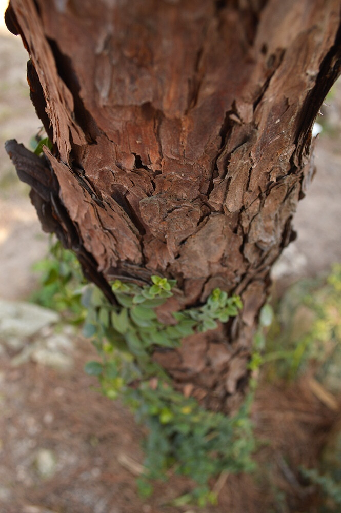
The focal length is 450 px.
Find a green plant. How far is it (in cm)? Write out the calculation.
Pixel: (149, 380)
Edge pixels: (59, 245), (223, 471)
Apparent size = √((223 - 59)² + (471 - 245)²) = 279 px
True size ≈ 60.0 cm
Depth = focal length · true size / apparent size = 450 · 60.0 / 279 = 96.8 cm
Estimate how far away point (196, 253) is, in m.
0.681
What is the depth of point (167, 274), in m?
0.713
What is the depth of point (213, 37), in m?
0.498
